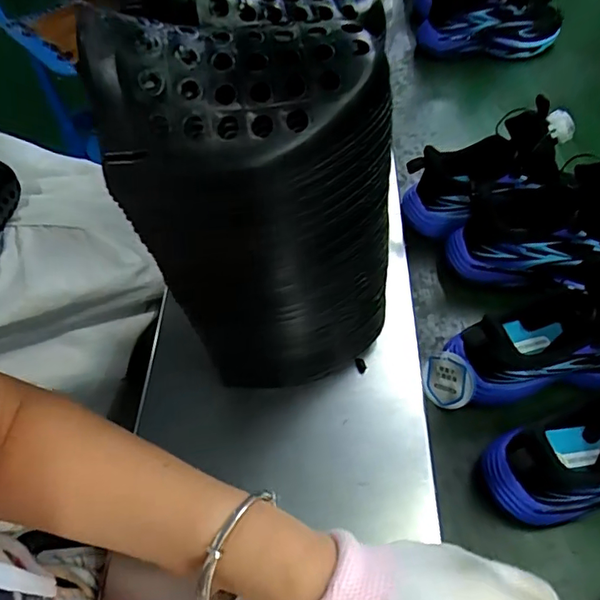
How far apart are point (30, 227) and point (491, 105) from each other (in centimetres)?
61.5

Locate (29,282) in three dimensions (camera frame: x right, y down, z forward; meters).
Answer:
(-0.265, -0.017, 0.490)

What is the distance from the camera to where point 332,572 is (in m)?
0.23

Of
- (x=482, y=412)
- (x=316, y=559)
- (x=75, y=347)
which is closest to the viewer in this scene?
(x=316, y=559)

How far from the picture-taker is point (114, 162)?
245 millimetres

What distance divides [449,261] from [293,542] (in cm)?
36.0

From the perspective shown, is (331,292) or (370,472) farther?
(370,472)

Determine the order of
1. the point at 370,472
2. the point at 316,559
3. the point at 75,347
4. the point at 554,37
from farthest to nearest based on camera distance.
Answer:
the point at 554,37
the point at 75,347
the point at 370,472
the point at 316,559

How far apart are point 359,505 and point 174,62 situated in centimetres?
31.7

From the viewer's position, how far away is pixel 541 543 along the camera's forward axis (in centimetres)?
38.4

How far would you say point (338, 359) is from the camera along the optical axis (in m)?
0.42

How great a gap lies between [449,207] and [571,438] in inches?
9.78

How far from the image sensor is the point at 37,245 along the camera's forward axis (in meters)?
0.52

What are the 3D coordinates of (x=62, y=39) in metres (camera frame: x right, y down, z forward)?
(-0.470, -0.515, 0.988)

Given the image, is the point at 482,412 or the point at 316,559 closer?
the point at 316,559

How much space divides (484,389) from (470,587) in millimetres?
217

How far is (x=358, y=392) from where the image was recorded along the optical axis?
42.8 cm

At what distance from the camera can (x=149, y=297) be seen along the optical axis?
20.97 inches

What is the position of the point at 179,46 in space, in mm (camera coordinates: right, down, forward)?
(-56, -117, 232)

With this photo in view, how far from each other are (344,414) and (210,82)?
0.909 feet

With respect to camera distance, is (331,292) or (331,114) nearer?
(331,114)

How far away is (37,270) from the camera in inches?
19.68

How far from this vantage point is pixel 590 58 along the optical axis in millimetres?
658
